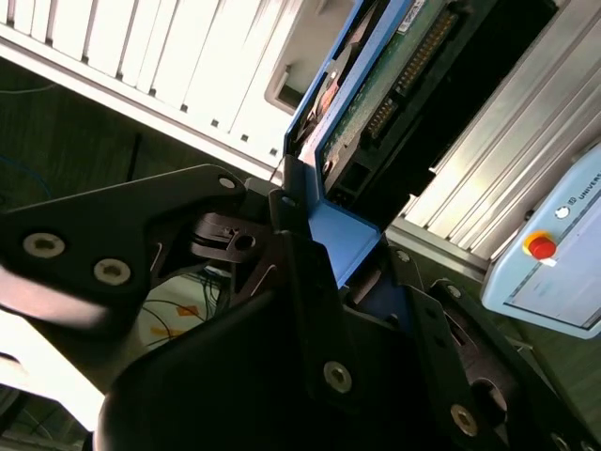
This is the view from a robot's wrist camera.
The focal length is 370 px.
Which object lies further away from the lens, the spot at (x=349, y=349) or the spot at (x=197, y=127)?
The spot at (x=197, y=127)
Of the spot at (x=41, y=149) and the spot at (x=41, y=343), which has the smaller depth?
The spot at (x=41, y=343)
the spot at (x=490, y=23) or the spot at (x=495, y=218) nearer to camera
The spot at (x=490, y=23)
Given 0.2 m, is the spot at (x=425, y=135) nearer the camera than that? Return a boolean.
True
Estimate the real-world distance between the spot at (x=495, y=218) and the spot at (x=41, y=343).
Approximately 0.550 m
